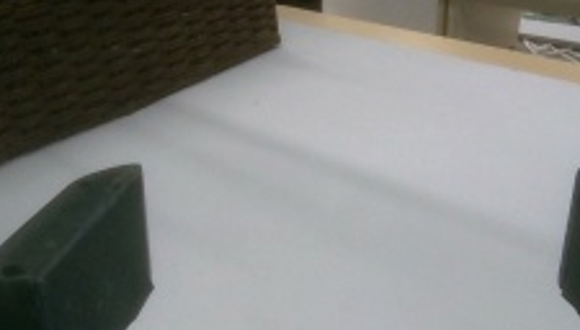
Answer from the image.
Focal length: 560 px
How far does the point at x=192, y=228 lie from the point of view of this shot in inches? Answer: The depth is 12.7 in.
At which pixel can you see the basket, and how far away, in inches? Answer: x=16, y=68, 15.1 in
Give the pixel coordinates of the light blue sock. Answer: There isn't a light blue sock in this view.
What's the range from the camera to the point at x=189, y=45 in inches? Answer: 18.9 in, roughly.
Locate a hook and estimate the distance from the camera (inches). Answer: I'd need a view that shows the hook, and this one doesn't.
